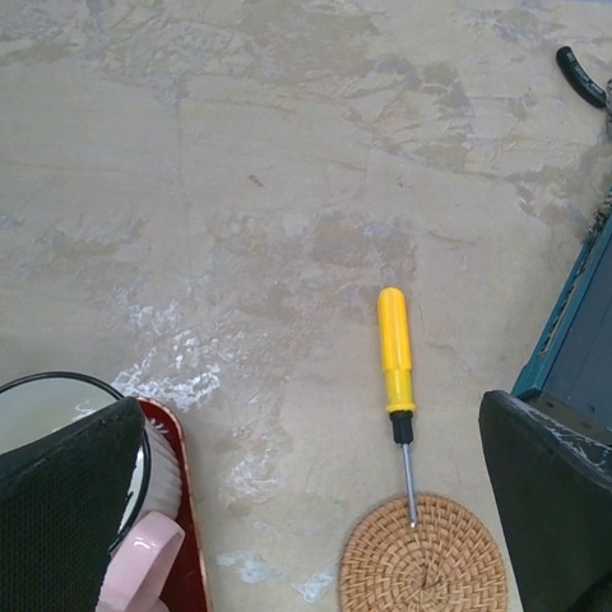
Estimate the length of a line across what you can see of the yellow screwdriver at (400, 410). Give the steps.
Physical size ≈ 14.7 cm
Opposite edges: (390, 287), (411, 527)
Size in the image = √((411 - 390)² + (527 - 287)²) = 241 px
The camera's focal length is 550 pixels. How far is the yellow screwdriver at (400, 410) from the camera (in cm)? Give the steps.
Depth = focal length × physical size / size in the image = 550 × 14.7 / 241 = 33.5 cm
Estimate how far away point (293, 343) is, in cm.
35.6
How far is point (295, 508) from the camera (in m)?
0.323
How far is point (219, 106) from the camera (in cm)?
41.1
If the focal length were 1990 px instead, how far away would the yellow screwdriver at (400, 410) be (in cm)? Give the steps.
Depth = focal length × physical size / size in the image = 1990 × 14.7 / 241 = 121.4 cm
